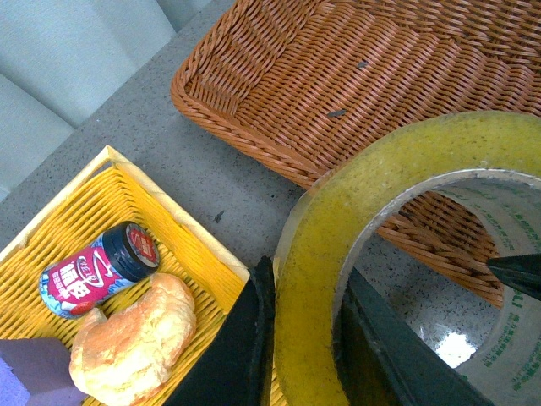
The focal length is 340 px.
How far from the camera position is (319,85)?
0.315m

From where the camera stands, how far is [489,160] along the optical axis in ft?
0.268

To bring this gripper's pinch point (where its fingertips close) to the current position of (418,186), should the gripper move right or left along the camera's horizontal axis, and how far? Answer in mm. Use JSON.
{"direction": "right", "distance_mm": 26}

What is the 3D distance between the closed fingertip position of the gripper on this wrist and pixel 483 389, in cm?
7.9

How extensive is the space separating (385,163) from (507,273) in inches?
3.04

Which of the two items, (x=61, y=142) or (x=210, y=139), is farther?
(x=61, y=142)

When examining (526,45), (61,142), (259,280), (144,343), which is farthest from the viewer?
(61,142)

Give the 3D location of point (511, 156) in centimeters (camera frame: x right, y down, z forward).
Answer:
(5.9, -1.3, 8.2)

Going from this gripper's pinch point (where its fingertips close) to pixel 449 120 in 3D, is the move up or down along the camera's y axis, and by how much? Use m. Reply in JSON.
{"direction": "up", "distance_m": 0.040}

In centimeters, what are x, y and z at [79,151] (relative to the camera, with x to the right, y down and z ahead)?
(-20.9, -6.2, 36.6)

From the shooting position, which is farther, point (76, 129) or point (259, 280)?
point (76, 129)

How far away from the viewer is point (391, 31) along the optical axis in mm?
319

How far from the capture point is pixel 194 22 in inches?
15.94

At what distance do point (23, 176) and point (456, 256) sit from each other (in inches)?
16.47

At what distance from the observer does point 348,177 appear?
0.270ft

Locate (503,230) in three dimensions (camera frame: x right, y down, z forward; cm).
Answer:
(8.8, 0.8, 12.5)

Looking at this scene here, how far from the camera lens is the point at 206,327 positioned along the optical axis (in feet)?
0.862

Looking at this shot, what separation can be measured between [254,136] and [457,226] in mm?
161

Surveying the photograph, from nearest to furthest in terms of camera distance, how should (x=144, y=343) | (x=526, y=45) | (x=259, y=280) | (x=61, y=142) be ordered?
(x=259, y=280), (x=144, y=343), (x=526, y=45), (x=61, y=142)

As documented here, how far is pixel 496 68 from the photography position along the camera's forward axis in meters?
0.284

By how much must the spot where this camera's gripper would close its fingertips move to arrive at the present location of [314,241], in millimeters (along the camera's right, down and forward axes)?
(0, -10, -20)

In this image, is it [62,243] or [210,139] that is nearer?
[62,243]

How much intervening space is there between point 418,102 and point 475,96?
0.145 feet

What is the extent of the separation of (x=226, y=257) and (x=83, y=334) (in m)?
0.126

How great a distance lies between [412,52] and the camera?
0.306m

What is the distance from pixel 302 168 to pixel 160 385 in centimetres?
17.2

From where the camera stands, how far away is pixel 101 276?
246 millimetres
